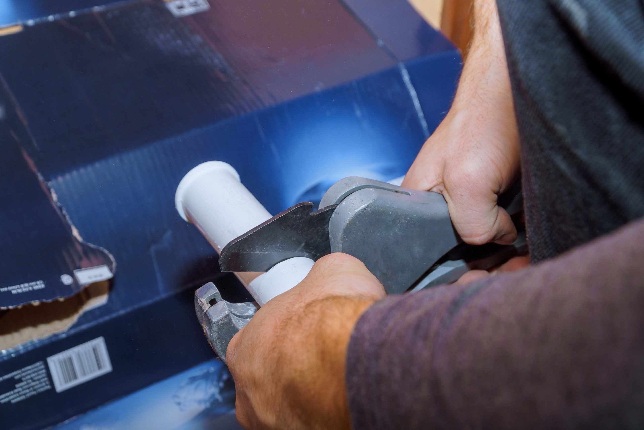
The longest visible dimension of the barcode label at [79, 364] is 0.048 m.
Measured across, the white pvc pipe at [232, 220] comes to 0.043 m.
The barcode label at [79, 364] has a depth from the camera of 0.461 m.
